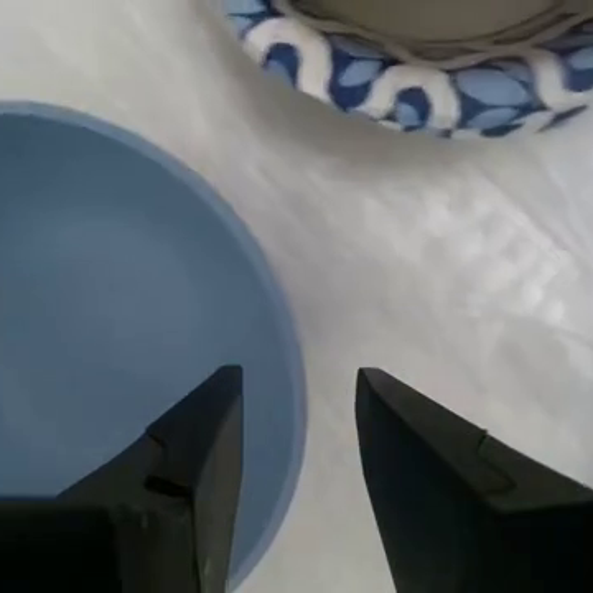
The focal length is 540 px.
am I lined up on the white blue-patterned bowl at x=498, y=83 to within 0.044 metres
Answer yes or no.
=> no
